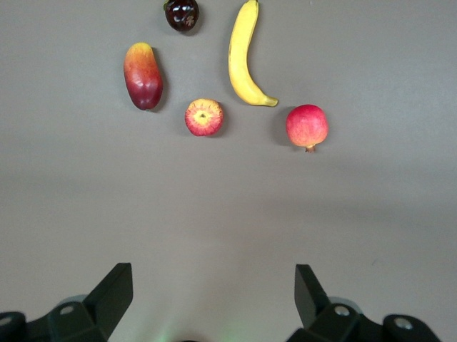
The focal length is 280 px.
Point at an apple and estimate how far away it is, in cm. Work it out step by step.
Pixel: (203, 117)
Edges: (185, 117), (223, 117)
Apparent span = 223 - 185 = 38 px
Real span ≈ 6.8 cm
Distance = focal length × real span / apparent span = 280 × 6.8 / 38 = 50.1 cm
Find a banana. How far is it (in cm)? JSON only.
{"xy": [246, 89], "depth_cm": 50.9}
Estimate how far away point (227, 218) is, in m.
0.599
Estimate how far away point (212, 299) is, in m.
0.642
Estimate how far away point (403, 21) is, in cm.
50.1
